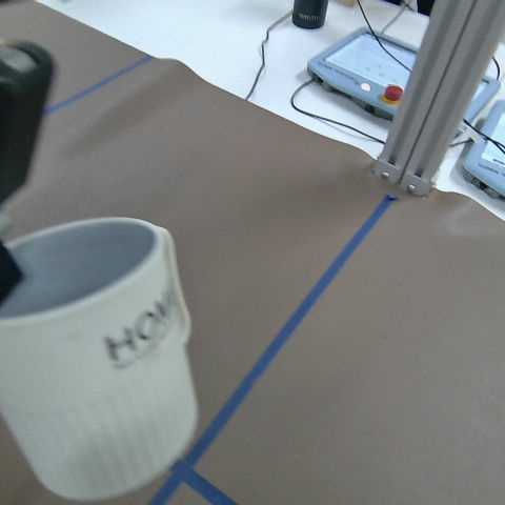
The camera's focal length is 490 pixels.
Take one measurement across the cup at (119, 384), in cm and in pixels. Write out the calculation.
True size: about 12.3 cm
Edge pixels: (33, 234), (167, 467)
Size in pixels = sqrt((167 - 33)^2 + (467 - 234)^2) = 269 px
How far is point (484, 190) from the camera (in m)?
0.725
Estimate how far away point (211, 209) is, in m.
0.547
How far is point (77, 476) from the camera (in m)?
0.210
